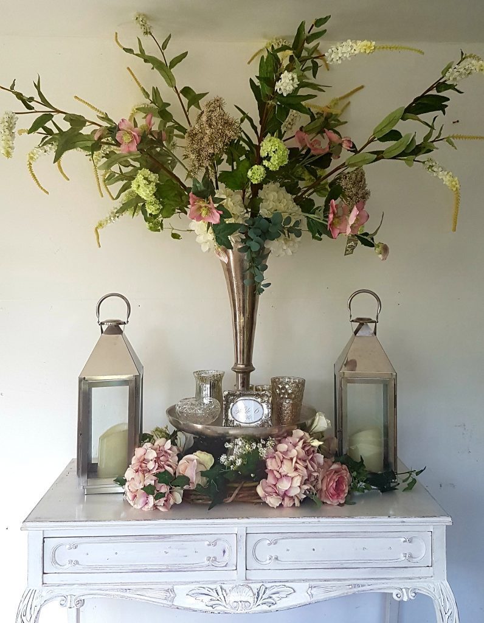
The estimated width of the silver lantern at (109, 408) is 0.15 m.
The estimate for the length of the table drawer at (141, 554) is 0.43 m.
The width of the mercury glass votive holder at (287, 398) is 0.08 m.
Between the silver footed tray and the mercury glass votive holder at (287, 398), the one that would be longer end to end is the silver footed tray.
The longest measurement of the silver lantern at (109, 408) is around 0.48 m.
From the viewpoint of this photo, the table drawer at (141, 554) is 1.66 m away.
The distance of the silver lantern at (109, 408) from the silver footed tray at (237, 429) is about 0.32 m.
